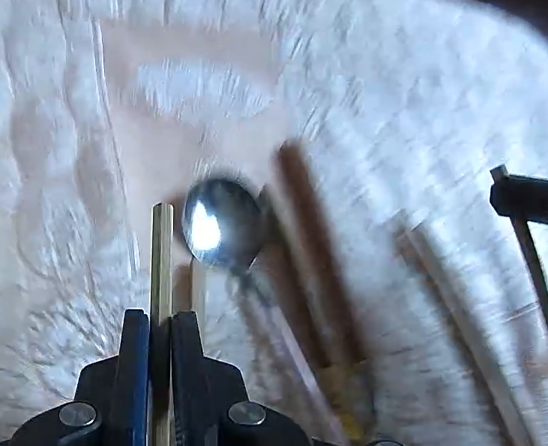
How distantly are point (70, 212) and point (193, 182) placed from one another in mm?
57

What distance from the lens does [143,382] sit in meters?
0.092

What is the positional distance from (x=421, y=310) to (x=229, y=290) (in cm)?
10.2

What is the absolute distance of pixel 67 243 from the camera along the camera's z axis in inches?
6.64

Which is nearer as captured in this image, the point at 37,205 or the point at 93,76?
the point at 37,205

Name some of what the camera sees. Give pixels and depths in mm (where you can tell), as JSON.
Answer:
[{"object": "pale wooden chopstick", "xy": [160, 267]}, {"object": "brown chopstick", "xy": [312, 237], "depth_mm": 217}, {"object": "metal spoon", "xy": [223, 224], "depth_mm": 197}]

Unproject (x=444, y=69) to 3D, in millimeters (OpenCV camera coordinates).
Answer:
(136, -113, 324)

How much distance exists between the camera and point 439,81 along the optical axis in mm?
319

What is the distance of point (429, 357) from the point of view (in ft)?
0.690

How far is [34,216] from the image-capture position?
16.9 cm

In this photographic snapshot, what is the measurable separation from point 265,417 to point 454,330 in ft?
0.568

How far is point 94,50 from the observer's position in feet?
0.670

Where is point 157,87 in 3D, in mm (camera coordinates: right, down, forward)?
(-56, -68, 218)

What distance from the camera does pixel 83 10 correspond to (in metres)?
0.200

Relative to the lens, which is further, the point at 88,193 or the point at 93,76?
the point at 93,76

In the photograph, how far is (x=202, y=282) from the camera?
0.185m

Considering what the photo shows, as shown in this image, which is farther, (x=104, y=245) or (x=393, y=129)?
(x=393, y=129)

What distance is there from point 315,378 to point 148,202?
10.2cm
